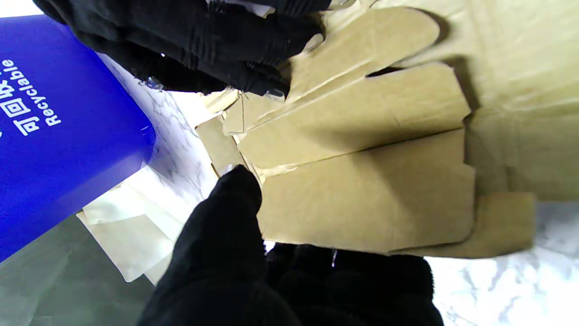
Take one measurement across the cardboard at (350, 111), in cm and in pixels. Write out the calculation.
Actual span ~ 3.5 cm
Opposite edges: (344, 86), (359, 150)
Apparent span = sqrt((359 - 344)**2 + (150 - 86)**2) = 66 px
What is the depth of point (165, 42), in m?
0.12
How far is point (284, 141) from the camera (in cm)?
16.5
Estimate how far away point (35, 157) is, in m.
0.24
